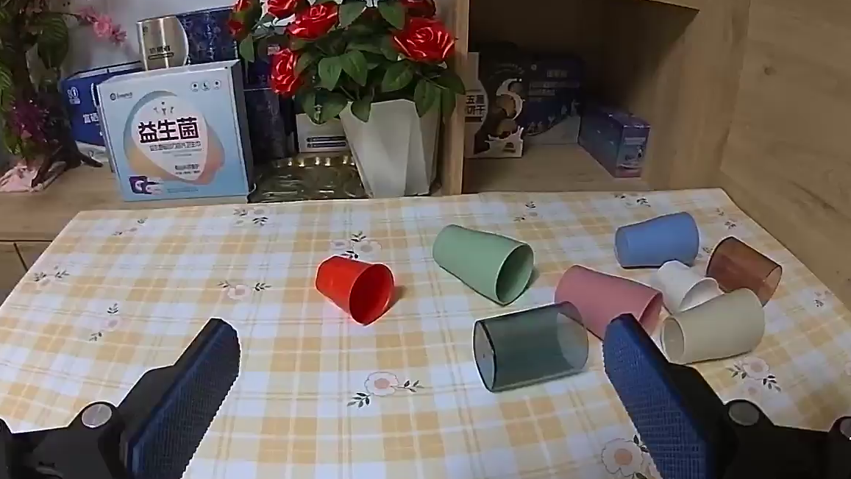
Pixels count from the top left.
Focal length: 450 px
To bring the white cup near (687, 286) to the small red cup near (356, 288), is the motion to the right or to the left in the image?
left
To place the cream cup near (713, 327) at the blue cup near (655, 240), would a person move it down or up in the picture?
up
Which horizontal direction in the frame leads the small red cup near (356, 288) to the blue cup near (655, 240)?
right
Is the green cup near (482, 271) narrow enough to fit in a gripper that opens to 0.045 m?
No.
The small red cup near (356, 288) is where the cream cup near (713, 327) has to end up. Which way does it move, left or right?
left
